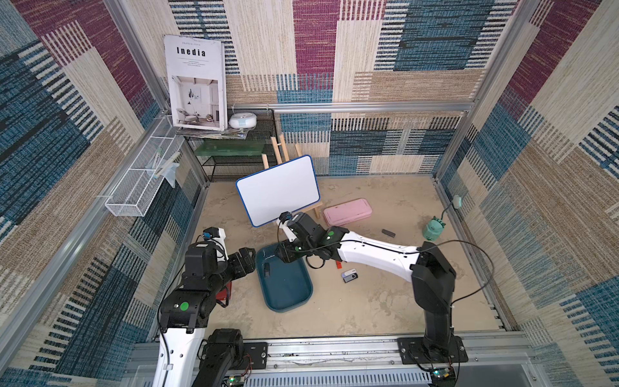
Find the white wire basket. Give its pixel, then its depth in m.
(132, 195), 0.715 m
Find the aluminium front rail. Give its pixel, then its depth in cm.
(359, 362), 74.3 cm
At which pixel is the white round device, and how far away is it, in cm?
(240, 120), 88.8 cm
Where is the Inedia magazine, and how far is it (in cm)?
(197, 66), 77.2 cm
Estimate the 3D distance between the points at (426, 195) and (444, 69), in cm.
53.0
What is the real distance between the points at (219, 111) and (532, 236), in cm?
106.7
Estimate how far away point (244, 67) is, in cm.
85.0
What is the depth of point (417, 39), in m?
0.793
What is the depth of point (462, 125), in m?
1.035
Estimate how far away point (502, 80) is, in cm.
84.5
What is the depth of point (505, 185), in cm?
84.1
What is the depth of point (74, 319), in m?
0.582
